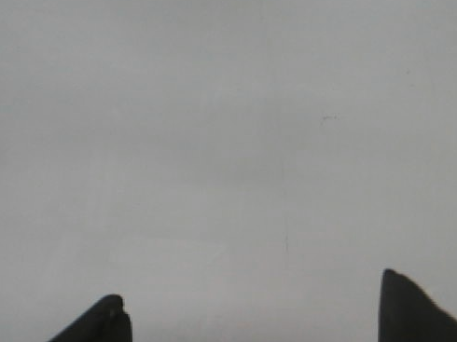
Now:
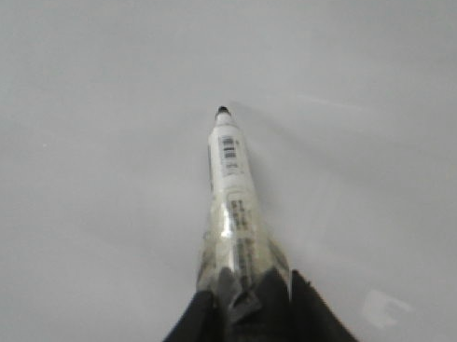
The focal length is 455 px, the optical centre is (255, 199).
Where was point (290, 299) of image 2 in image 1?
on the gripper
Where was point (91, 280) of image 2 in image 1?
out of view
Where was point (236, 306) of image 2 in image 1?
on the gripper
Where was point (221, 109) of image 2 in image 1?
out of view
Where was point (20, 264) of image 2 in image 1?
out of view
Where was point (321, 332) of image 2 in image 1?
on the gripper
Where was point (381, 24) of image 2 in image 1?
out of view
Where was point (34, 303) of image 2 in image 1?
out of view
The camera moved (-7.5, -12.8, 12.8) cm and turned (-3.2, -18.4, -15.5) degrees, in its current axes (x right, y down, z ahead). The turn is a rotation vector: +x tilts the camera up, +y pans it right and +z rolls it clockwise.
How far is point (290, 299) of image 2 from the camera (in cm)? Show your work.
Same point in image 1: it moves with the camera, so can't triangulate
Estimated depth ~ 10.4 cm
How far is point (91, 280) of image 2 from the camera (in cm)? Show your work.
Same point in image 1: out of view, so can't triangulate
Estimated depth ~ 30.6 cm
